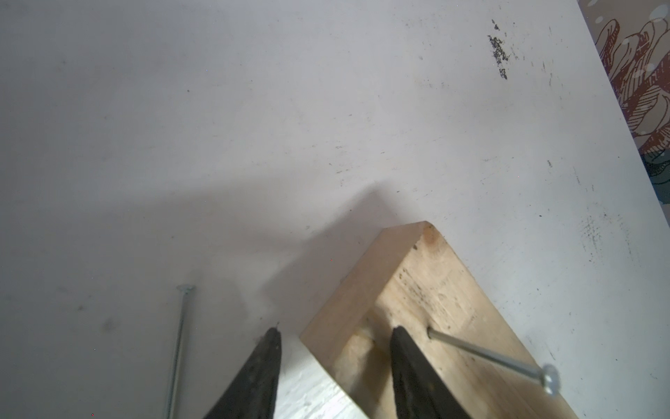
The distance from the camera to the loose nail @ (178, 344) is 0.101 meters.
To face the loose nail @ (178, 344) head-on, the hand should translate 0.066 meters to the left and 0.008 meters down.
